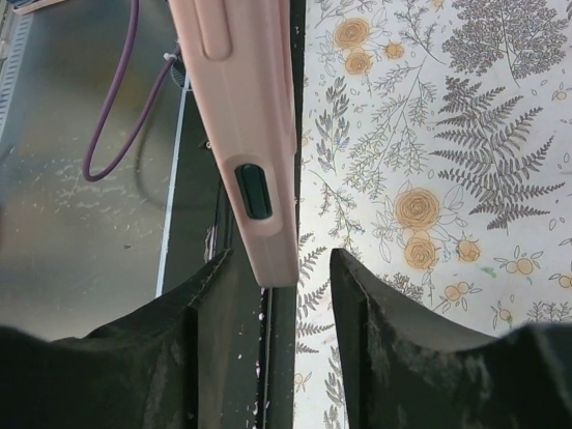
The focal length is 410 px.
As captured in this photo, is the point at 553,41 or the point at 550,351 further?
the point at 553,41

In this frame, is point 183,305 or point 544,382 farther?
point 183,305

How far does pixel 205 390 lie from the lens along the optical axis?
0.298 feet

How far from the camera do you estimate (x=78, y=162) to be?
0.546 meters

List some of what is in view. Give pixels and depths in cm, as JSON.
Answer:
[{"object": "pink case", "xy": [241, 111], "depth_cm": 6.7}]

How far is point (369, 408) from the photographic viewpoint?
7.5cm

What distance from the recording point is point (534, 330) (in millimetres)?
34

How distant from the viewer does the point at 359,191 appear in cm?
39.6

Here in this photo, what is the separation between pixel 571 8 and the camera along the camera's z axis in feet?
1.210

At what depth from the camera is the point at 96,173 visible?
0.528m

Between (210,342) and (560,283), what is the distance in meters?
0.323

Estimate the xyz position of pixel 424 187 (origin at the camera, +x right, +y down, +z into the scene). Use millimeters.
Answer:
(128, -25, 375)

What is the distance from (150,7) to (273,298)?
1.515ft

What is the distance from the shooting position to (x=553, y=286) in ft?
1.045

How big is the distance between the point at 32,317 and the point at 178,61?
1.226ft

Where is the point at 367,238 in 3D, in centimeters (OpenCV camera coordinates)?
(7.6, 2.3, 38.1)

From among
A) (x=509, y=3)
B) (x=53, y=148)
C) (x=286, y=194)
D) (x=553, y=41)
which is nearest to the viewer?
(x=286, y=194)

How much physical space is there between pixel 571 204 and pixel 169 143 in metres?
0.420
